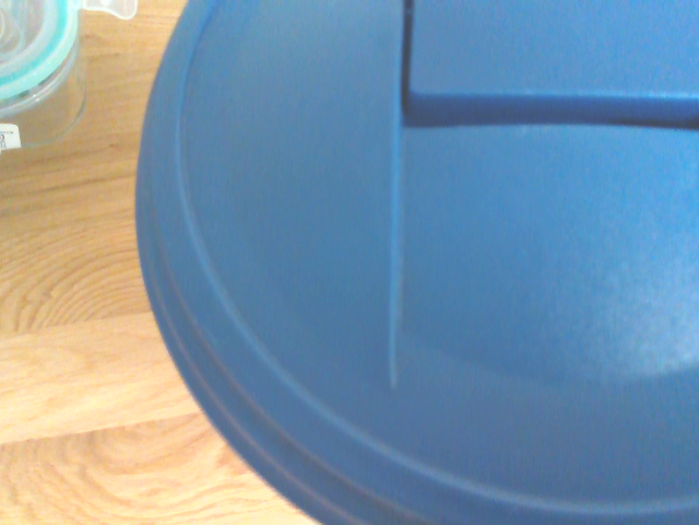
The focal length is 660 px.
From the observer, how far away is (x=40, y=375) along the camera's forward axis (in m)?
0.299

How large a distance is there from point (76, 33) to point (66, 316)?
128 mm

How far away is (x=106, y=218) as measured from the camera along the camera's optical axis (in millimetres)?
328

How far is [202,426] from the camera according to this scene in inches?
11.52

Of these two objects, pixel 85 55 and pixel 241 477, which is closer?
pixel 241 477

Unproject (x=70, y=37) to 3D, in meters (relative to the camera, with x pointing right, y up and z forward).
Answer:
(-0.122, 0.095, 0.292)

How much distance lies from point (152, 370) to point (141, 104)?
0.471 ft

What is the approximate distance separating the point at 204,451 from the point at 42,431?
71 millimetres

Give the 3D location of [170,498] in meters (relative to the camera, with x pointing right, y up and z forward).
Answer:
(-0.076, -0.102, 0.282)

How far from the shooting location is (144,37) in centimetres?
36.9

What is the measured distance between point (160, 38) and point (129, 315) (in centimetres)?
16.0

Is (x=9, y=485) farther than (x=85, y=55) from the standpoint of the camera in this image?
No

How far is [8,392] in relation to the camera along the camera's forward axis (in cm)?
29.6

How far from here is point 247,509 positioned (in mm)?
281

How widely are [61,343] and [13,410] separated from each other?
34mm

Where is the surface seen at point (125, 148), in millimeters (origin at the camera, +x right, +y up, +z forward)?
(-116, 56, 343)

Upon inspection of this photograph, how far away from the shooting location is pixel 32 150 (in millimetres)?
341

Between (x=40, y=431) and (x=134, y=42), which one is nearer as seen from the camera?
(x=40, y=431)

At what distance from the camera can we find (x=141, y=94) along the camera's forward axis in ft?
1.167

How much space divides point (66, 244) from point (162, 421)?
10.0cm

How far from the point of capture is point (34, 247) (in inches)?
12.66
